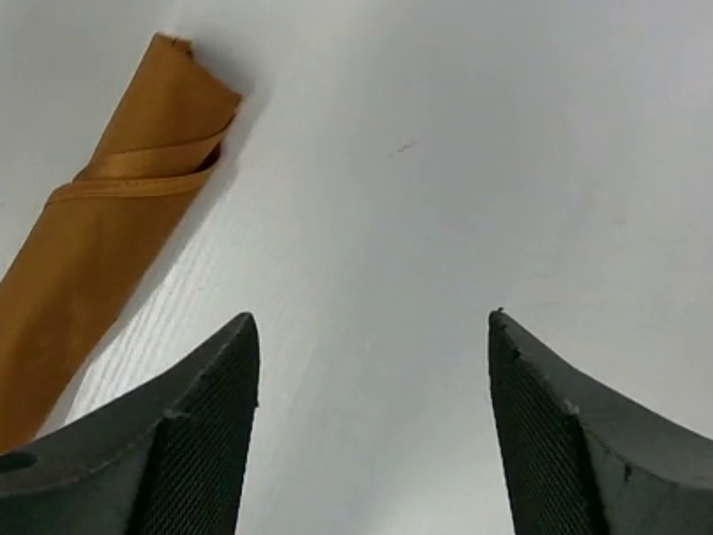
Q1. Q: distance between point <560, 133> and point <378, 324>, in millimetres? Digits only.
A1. 123

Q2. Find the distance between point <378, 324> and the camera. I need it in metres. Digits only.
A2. 0.329

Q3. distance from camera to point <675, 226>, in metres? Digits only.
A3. 0.313

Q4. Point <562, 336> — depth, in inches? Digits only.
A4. 12.6

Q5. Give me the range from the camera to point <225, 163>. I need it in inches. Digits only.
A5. 13.0

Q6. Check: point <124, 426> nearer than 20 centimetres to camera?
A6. yes

